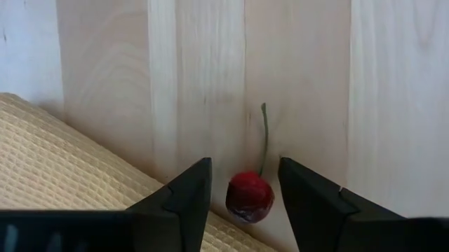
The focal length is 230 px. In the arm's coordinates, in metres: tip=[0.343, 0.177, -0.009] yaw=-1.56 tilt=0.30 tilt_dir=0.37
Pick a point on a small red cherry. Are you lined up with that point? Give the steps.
Small red cherry: at (250, 197)
Going straight down, the gripper lands at: (247, 167)
Gap right in the image ≈ 0.002 m
Gap up in the image ≈ -0.010 m
Image right, in the arm's axes = (cos(yaw), sin(yaw)) = (cos(-1.56), sin(-1.56)) = (0.011, -1.000)
Image up, in the arm's axes = (-sin(yaw), cos(yaw)) = (1.000, 0.011)
Move = gap right · image right + gap up · image up = 0.002 · (0.011, -1.000) + (-0.010) · (1.000, 0.011) = (-0.010, -0.002) m
New position = tip + move = (0.343, 0.177) + (-0.010, -0.002) = (0.333, 0.175) m
Distance to move = √((-0.010)² + (-0.002)²) = 0.010 m
Lined up (within 0.02 m)? 0.010 < 0.02, so yes
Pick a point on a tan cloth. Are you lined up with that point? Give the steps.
Tan cloth: at (70, 174)
Going straight down, the gripper lands at: (247, 167)
Gap right in the image ≈ -0.078 m
Gap up in the image ≈ -0.001 m
Image right, in the arm's axes = (cos(yaw), sin(yaw)) = (cos(-1.56), sin(-1.56)) = (0.011, -1.000)
Image up, in the arm's axes = (-sin(yaw), cos(yaw)) = (1.000, 0.011)
Move = gap right · image right + gap up · image up = -0.078 · (0.011, -1.000) + (-0.001) · (1.000, 0.011) = (-0.002, 0.078) m
New position = tip + move = (0.343, 0.177) + (-0.002, 0.078) = (0.341, 0.255) m
Distance to move = √((-0.002)² + 0.078²) = 0.078 m
Lined up (within 0.02 m)? 0.078 ≥ 0.02, so no
